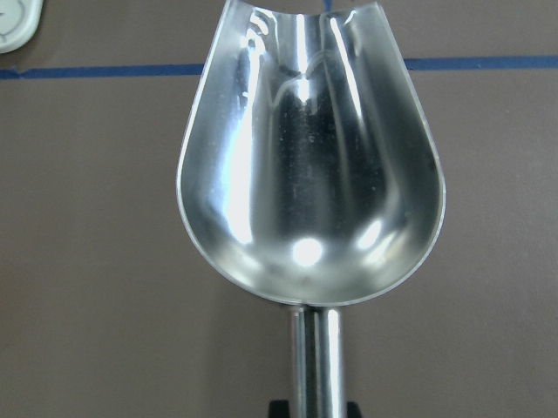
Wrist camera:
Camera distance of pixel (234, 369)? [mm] It's 278 mm away.
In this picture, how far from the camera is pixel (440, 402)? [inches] Maybe 10.1 in.
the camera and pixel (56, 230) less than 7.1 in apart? No
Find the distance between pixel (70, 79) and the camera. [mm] 342 mm.
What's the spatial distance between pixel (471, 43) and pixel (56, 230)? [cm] Looks like 34.8 cm.
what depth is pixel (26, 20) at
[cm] Estimated at 35.2 cm.
